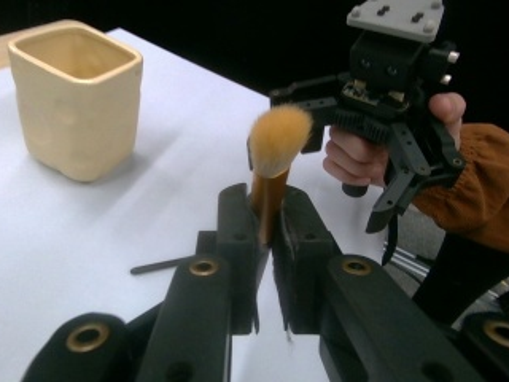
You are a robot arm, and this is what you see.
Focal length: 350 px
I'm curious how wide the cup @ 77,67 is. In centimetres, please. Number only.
9.8
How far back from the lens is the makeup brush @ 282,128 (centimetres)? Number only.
7.2
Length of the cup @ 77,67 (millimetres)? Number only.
139
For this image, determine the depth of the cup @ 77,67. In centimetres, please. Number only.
32.9
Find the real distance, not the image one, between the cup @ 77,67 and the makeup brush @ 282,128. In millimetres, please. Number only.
318
